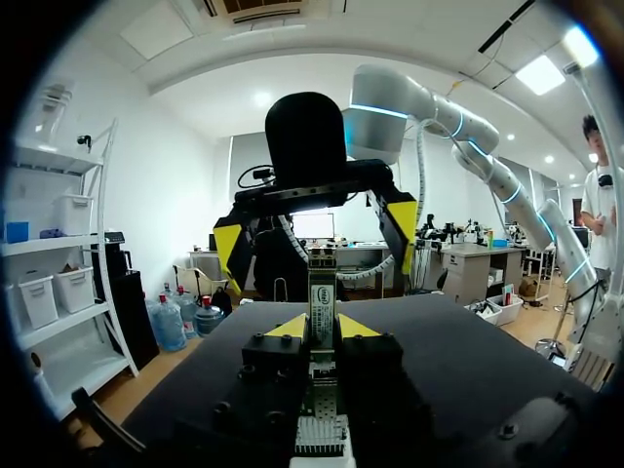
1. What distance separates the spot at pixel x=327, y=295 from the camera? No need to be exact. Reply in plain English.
The distance from the camera to the spot at pixel x=327, y=295 is 0.1 m.
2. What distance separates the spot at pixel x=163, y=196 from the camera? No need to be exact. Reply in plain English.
The distance from the camera to the spot at pixel x=163, y=196 is 1.8 m.
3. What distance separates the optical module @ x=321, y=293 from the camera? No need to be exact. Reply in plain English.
The distance from the camera to the optical module @ x=321, y=293 is 0.1 m.
